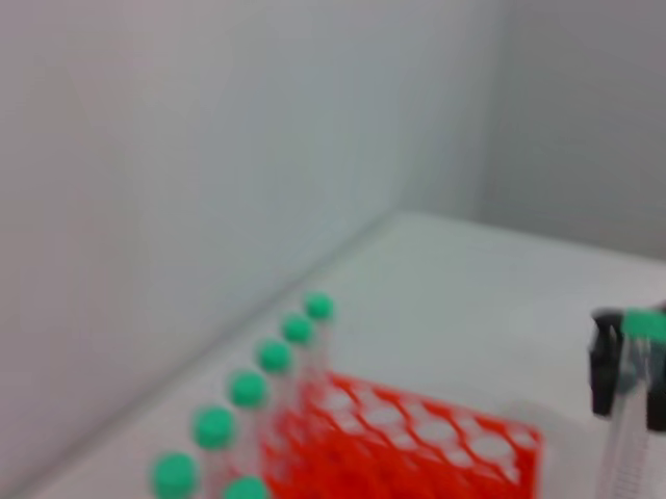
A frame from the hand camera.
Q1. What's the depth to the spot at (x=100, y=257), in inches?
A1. 16.9 in.

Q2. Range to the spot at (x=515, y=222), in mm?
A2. 1057 mm.

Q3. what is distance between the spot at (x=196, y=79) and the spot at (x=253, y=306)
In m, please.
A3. 0.244 m.

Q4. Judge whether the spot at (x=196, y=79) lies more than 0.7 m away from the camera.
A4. No.

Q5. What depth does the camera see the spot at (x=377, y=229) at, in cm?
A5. 82.6 cm.

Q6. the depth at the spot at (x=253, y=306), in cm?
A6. 61.5 cm.

